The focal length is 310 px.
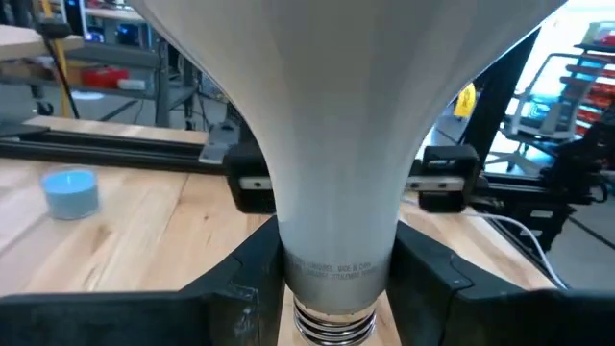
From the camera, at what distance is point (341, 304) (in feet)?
0.281

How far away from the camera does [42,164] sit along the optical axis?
1.402ft

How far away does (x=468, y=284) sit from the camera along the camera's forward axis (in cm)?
6.1

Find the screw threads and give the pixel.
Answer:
[334,327]

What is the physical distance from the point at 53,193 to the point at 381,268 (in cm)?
37.1

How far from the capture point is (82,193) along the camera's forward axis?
33.1cm

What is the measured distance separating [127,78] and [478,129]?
2.019m

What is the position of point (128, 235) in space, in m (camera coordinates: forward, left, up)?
(0.329, 0.194, -0.063)

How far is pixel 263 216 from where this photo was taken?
39.9cm

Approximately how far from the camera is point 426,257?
73 millimetres

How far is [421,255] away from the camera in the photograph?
0.245 ft

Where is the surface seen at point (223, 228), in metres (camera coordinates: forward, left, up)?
(0.366, 0.102, -0.061)

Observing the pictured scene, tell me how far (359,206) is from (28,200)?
442mm

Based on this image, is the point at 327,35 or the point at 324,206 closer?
the point at 327,35

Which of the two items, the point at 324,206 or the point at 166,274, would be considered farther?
the point at 166,274

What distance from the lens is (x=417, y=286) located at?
0.245 ft

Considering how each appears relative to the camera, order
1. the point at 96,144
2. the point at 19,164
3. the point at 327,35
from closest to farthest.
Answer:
the point at 327,35, the point at 19,164, the point at 96,144

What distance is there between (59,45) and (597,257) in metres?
2.656
